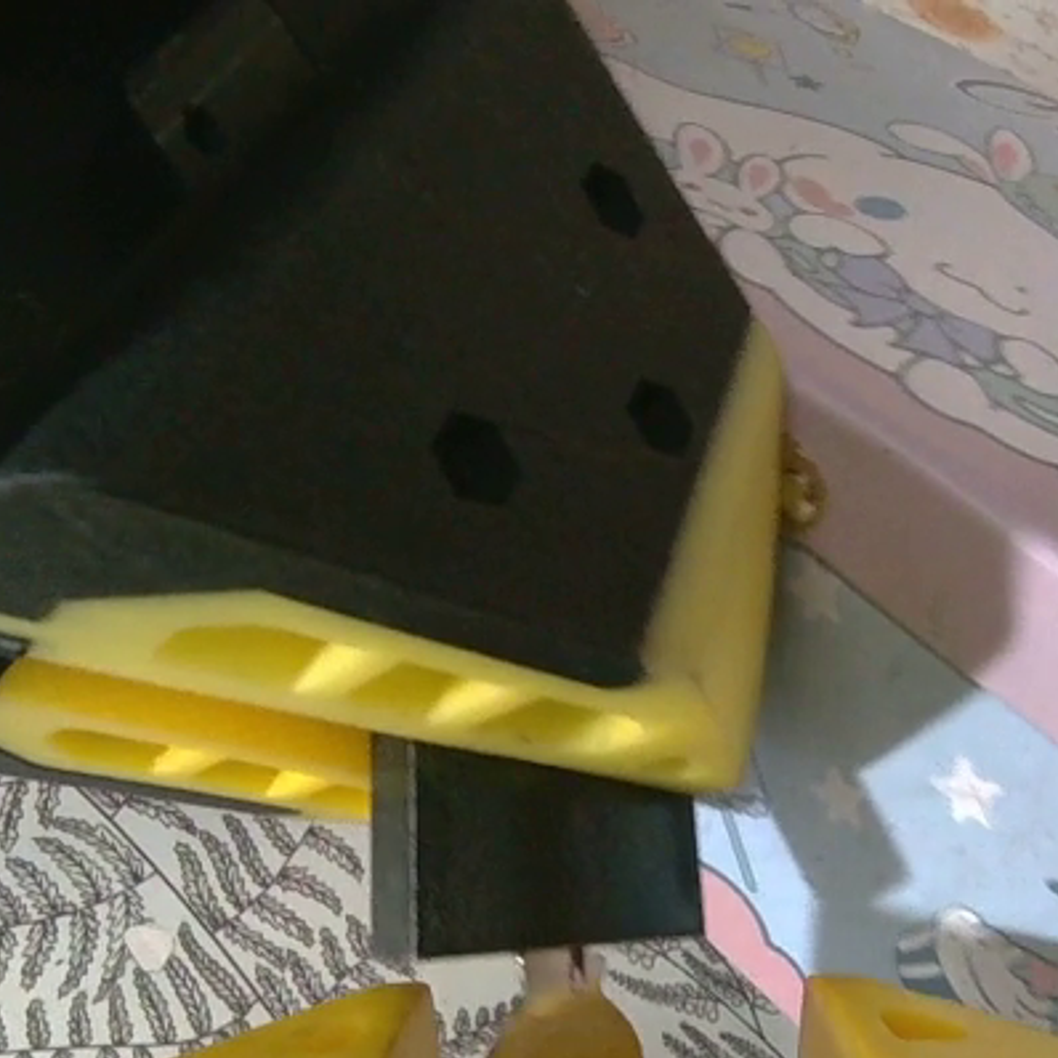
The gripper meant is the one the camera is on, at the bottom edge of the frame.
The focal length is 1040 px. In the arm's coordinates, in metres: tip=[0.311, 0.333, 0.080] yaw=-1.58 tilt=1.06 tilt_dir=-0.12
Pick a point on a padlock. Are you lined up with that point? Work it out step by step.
Padlock: pixel (548, 851)
Spot straight below the gripper: (621, 1032)
Error right in the image ≈ -0.009 m
Error up in the image ≈ 0.012 m
Image right, in the arm's axes = (cos(yaw), sin(yaw)) = (cos(-1.58), sin(-1.58)) = (-0.009, -1.000)
Image up, in the arm's axes = (-sin(yaw), cos(yaw)) = (1.000, -0.009)
Move = error right × image right + error up × image up = -0.009 × (-0.009, -1.000) + 0.012 × (1.000, -0.009) = (0.012, 0.009) m
Goal = tip + move = (0.311, 0.333) + (0.012, 0.009) = (0.323, 0.342) m
Length of the move = √(0.012² + 0.009²) = 0.015 m
Lined up (within 0.02 m)? 0.015 < 0.02, so yes
